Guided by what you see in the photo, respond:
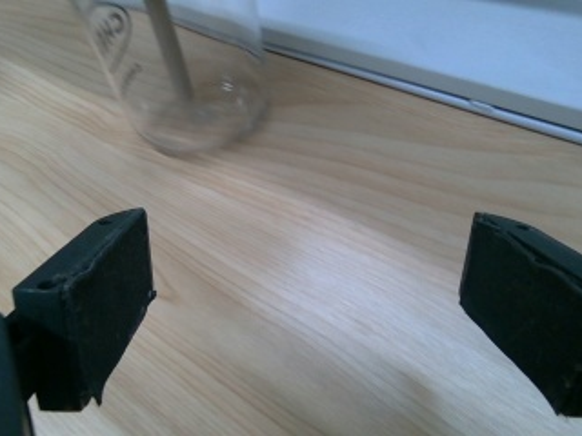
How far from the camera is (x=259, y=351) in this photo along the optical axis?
13.2 centimetres

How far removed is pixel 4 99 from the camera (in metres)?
0.24

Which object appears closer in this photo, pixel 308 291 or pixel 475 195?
pixel 308 291

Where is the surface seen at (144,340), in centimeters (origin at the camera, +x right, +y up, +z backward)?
(-5.2, -4.3, -13.7)

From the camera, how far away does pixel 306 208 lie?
0.547 feet

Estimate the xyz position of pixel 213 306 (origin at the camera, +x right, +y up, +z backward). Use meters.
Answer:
(-0.028, -0.032, -0.143)

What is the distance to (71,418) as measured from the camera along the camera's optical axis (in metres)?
0.12

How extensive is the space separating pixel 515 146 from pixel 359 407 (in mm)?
133

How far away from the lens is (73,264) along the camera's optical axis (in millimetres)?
64

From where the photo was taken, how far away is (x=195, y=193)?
178 mm

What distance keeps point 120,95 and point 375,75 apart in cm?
12.9

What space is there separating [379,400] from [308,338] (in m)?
0.03

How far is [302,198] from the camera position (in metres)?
0.17

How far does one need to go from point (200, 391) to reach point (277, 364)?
0.085 feet

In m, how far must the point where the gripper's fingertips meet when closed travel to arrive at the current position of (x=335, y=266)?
0.04

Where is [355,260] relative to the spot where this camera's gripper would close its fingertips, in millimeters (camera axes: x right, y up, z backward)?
(20, -10, -37)

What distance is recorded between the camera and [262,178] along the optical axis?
17.9 centimetres

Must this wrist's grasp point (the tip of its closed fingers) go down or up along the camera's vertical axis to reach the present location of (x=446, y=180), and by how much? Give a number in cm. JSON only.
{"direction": "up", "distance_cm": 2.2}

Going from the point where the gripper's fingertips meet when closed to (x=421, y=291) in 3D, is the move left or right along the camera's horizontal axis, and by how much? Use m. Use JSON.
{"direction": "right", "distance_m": 0.041}

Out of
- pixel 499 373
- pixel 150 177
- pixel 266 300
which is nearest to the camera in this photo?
pixel 499 373

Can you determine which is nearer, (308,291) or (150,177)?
(308,291)

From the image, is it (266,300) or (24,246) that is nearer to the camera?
(266,300)

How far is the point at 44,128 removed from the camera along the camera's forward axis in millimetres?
219

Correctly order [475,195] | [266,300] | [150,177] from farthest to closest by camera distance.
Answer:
1. [150,177]
2. [475,195]
3. [266,300]

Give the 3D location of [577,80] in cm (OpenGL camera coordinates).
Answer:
(12.5, 6.0, -17.7)

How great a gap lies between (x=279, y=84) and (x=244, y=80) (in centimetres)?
3.8

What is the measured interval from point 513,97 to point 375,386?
0.455 ft
